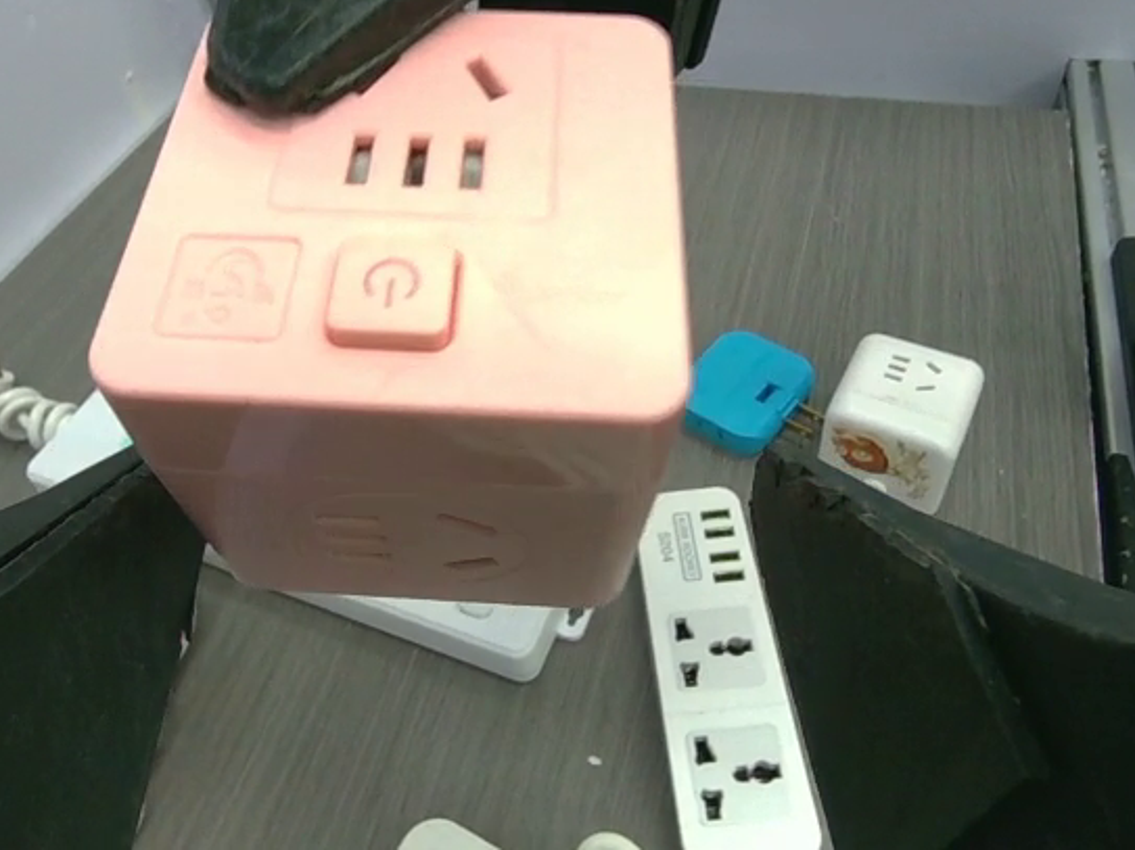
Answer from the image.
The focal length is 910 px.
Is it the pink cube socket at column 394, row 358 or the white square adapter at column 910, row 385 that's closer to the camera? The pink cube socket.
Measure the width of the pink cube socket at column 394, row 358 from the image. Approximately 2.3 in.
